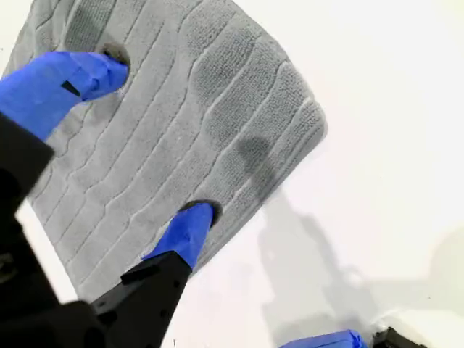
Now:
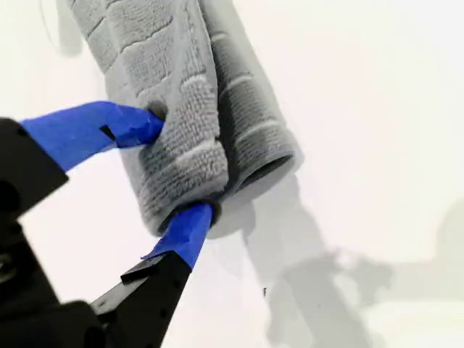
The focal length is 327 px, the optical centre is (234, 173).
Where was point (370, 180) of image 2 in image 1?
[227, 259]
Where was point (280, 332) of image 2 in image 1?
out of view
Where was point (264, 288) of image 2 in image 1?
[174, 342]
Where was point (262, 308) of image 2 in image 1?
out of view
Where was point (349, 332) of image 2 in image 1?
out of view
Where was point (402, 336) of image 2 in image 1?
out of view
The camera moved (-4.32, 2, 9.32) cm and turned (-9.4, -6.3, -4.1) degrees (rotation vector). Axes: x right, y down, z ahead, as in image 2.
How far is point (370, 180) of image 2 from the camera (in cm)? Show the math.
In image 1: (227, 259)
Lens distortion: small
Without the rotation = (227, 259) rotated by (9.4, 6.3, 4.1) degrees = (259, 204)
Parallax in x = 259 - 370 = -111 px
Pixels from centre = 259 - 234 = 25 px
Depth = (focal length * move right - pixels from centre * move ahead) / parallax = (327 * (-4.32) - 25 * 9.32) / (-111) = (-1412.64 - 233) / (-111) = -1645.64 / (-111) = 14.8 cm
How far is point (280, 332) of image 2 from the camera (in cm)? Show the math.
In image 1: out of view, so can't triangulate
Estimated depth ~ 18.6 cm
